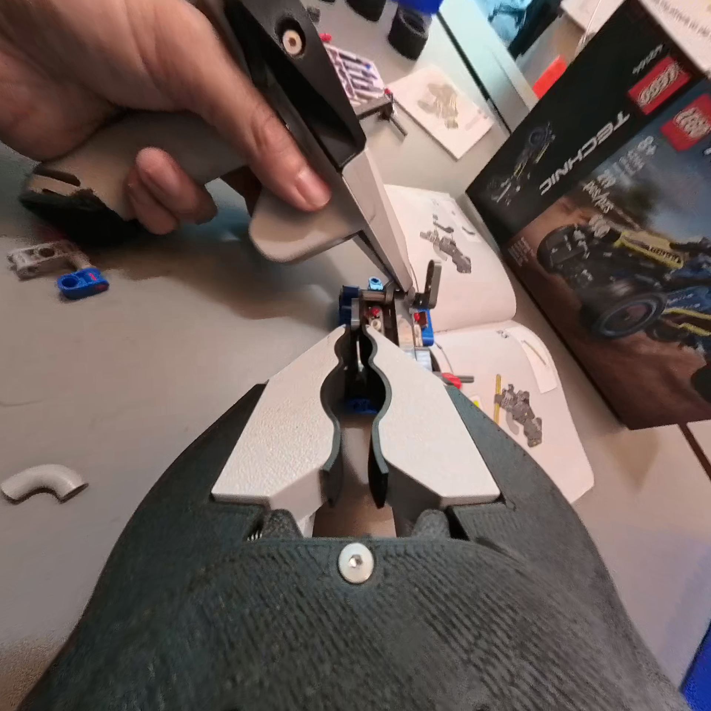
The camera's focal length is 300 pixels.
Has the spot at <485, 266> got more than 10cm of space between it and the camera? Return a boolean. Answer: True
Determine whether the spot at <390, 531> is positioned farther from the camera than the spot at <605, 456>. Return a boolean. Answer: False
Answer this for the image: the spot at <84, 54> closer to the camera than the spot at <170, 655>? Return a boolean. Answer: False
